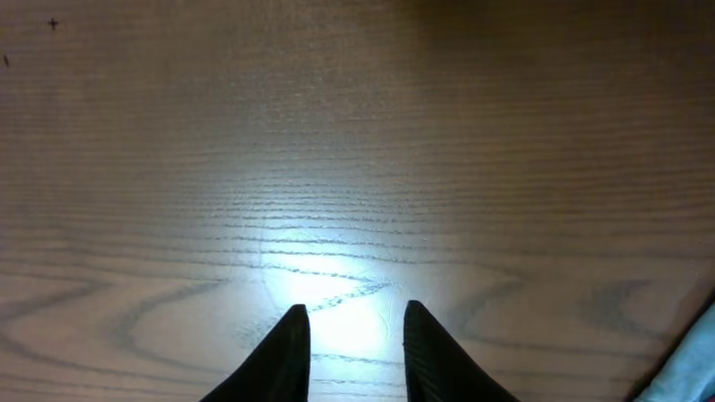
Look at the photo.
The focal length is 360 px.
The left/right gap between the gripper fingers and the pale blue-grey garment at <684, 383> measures 21 cm to the right.
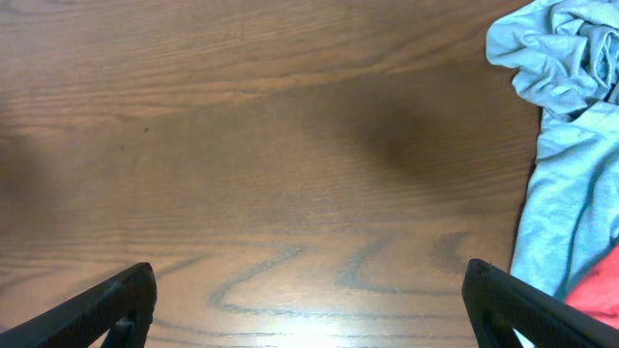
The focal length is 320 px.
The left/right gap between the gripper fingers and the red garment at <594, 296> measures 23 cm to the right.
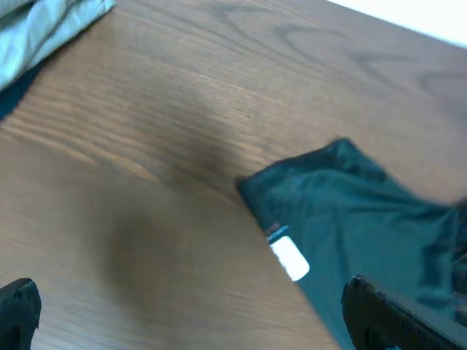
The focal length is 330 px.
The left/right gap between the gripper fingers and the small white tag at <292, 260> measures 9 cm to the right.
